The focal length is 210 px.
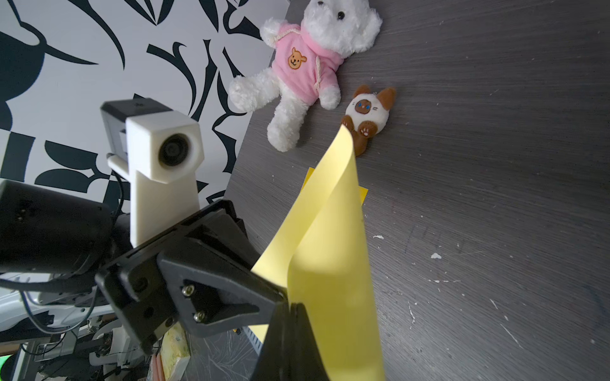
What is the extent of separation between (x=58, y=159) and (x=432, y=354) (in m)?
0.79

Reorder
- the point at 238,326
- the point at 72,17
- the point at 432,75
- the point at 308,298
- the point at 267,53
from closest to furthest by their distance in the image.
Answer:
the point at 308,298, the point at 238,326, the point at 432,75, the point at 72,17, the point at 267,53

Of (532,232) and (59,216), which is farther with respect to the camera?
(532,232)

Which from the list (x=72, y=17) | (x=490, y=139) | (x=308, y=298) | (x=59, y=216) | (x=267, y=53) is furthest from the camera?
(x=267, y=53)

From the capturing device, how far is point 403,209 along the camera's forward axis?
308 millimetres

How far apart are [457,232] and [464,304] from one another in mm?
76

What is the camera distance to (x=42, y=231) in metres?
0.14

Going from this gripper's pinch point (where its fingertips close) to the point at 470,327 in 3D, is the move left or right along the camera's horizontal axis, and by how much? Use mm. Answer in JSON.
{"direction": "right", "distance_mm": 195}

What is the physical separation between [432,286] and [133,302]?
30.8cm

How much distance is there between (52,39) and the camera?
438 mm

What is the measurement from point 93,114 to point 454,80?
0.73 metres

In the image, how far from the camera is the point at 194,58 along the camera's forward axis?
60.2cm

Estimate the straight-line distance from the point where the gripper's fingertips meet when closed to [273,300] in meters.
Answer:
0.03

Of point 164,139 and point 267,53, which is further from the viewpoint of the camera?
point 267,53

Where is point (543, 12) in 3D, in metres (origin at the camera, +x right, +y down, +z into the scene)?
(0.285, -0.191, 0.243)

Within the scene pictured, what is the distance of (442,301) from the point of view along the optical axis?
25.7cm

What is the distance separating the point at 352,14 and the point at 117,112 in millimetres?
399

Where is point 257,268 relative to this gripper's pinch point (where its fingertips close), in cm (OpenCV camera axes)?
(-2.3, -0.7, 3.5)

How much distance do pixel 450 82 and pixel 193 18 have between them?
63.2 cm

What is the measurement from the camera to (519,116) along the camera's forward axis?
24.0 centimetres

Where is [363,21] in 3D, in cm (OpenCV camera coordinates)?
(12.4, -28.0, 37.4)

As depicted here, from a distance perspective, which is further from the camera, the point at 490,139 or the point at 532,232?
the point at 490,139

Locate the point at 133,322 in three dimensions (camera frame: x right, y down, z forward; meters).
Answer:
(-0.099, 0.075, 0.132)

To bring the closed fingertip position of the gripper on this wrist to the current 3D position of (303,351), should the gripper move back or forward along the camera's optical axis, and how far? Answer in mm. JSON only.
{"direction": "back", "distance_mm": 27}

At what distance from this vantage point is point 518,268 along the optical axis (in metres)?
0.22

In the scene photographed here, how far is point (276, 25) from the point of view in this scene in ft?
1.41

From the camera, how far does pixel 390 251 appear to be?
12.20 inches
